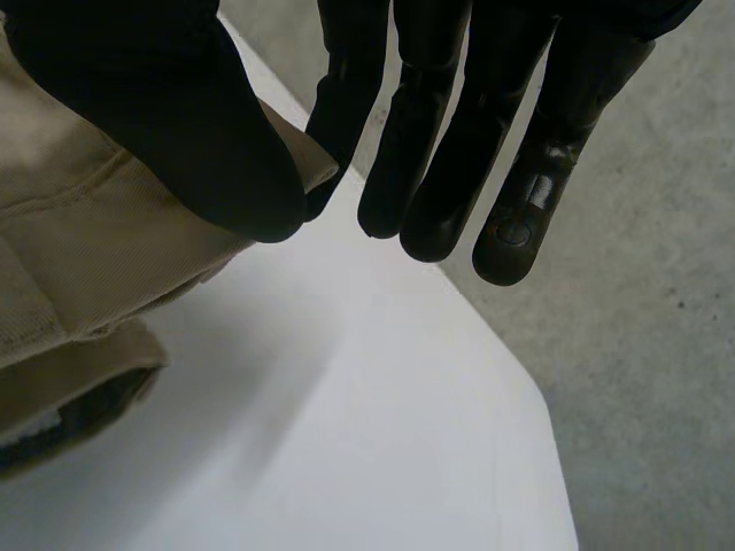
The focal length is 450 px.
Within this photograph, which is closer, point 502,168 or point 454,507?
point 454,507

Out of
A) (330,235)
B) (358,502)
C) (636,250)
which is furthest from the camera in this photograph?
(636,250)

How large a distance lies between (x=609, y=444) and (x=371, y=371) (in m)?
0.500

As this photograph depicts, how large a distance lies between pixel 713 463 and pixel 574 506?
0.654 feet

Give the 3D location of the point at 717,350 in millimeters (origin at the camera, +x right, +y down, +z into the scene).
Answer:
(453, 101, 573)

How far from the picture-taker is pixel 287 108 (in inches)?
22.70

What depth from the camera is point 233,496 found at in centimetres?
19.2

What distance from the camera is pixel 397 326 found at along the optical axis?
1.357 ft

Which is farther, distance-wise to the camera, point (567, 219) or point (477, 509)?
point (567, 219)

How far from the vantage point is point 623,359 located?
60.6 cm

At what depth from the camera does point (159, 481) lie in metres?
0.172

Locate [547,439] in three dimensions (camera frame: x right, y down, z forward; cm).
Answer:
(21.5, 19.6, 52.6)

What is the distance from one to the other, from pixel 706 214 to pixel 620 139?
0.135 m

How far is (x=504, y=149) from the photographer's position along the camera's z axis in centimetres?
56.4

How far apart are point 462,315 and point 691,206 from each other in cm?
29.9

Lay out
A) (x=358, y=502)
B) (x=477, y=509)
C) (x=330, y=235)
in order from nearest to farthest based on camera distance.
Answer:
1. (x=358, y=502)
2. (x=477, y=509)
3. (x=330, y=235)

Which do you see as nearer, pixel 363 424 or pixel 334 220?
pixel 363 424

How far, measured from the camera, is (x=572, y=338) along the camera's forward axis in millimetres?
614

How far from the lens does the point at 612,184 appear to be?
54.6cm

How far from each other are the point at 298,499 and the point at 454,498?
14.4cm

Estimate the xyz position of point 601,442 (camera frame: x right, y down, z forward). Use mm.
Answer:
(344, 247, 649)

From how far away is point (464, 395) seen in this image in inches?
16.85

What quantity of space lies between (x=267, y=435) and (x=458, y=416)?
0.713 feet
